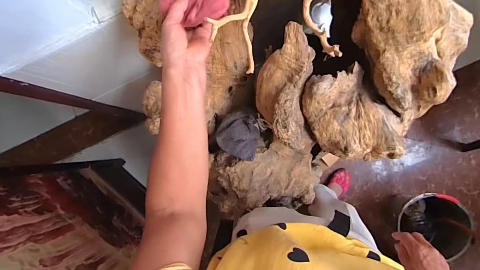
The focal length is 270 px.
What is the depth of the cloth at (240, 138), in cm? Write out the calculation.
Endpoints: (240, 110), (240, 159)
Actual span ≈ 11.5 cm
Apparent span = 159 - 110 = 49 px
Depth = focal length * actual span / apparent span = 270 * 11.5 / 49 = 63.4 cm
